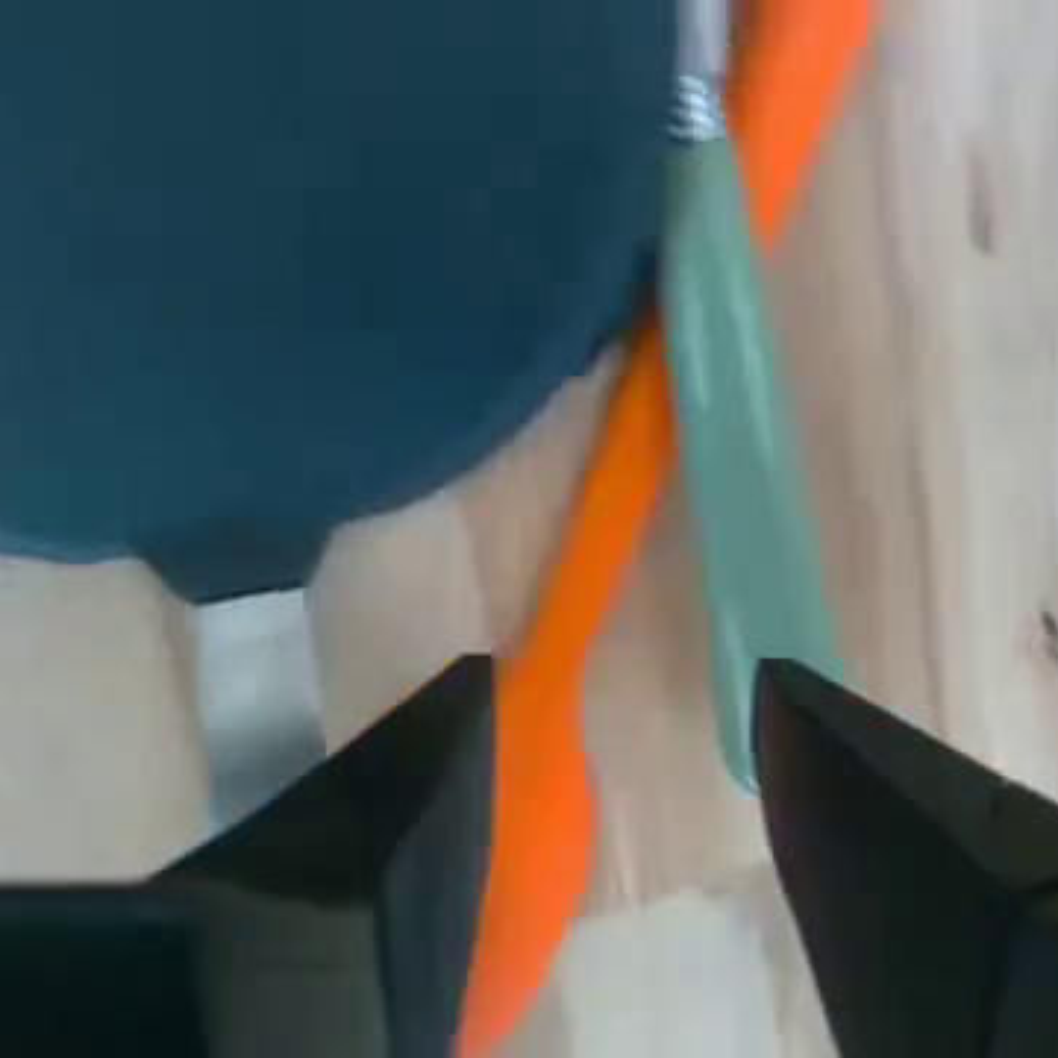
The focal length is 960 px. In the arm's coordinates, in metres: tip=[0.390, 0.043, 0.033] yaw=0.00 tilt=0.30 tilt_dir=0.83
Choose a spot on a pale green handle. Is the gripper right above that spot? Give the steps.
Pale green handle: pixel (768, 612)
Going straight down, the gripper lands at: (553, 615)
Offset right in the image: about 0.029 m
Offset up in the image: about 0.002 m
Image right, in the arm's axes = (cos(yaw), sin(yaw)) = (cos(0.00), sin(0.00)) = (1.000, 0.000)
Image up, in the arm's axes = (-sin(yaw), cos(yaw)) = (0.000, 1.000)
Move = offset right * image right + offset up * image up = 0.029 * (1.000, 0.000) + 0.002 * (0.000, 1.000) = (0.029, 0.002) m
New position = tip + move = (0.390, 0.043) + (0.029, 0.002) = (0.419, 0.045) m
Length of the move = sqrt(0.029^2 + 0.002^2) = 0.029 m
Lined up (within 0.02 m)? 0.029 >= 0.02, so no
